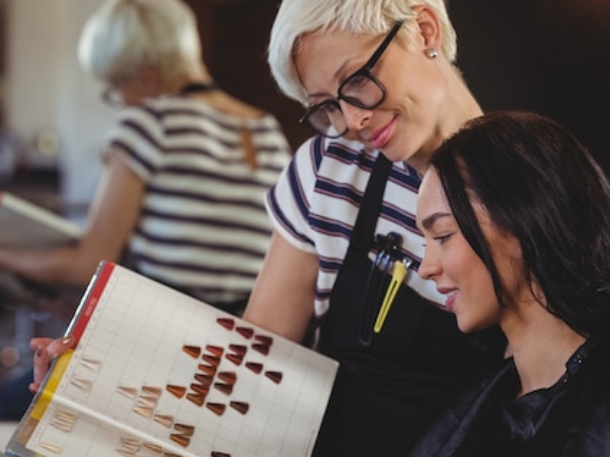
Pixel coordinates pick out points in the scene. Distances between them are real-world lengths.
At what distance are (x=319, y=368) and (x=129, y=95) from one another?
144 cm

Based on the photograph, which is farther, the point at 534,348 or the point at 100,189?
the point at 100,189

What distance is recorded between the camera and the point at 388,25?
178 cm

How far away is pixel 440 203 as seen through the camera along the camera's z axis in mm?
1621

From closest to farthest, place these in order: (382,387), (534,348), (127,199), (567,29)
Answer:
(534,348) < (382,387) < (127,199) < (567,29)

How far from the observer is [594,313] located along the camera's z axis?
5.07ft

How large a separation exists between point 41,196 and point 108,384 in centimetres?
652

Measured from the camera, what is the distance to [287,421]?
1.80m

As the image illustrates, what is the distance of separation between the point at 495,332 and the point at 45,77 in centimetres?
882

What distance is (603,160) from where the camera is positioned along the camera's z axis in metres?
3.41

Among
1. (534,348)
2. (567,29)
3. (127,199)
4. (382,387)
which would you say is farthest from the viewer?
(567,29)

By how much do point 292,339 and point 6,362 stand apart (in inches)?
180

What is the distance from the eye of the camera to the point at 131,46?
305 centimetres

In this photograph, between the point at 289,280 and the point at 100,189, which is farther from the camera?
the point at 100,189

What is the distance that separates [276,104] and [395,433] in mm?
4968

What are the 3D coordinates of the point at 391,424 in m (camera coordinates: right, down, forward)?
(0.15, 0.33, 1.93)

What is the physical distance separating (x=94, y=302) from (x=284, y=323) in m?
0.38

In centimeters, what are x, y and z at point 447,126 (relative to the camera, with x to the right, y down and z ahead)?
(23, -16, 183)

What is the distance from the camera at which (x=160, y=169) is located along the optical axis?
9.53 feet

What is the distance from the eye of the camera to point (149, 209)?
2951mm

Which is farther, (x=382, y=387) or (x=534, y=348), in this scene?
(x=382, y=387)

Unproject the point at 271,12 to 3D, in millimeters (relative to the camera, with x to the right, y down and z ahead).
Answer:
(-199, -1298, 6844)

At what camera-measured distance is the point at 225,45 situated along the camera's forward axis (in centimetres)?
684
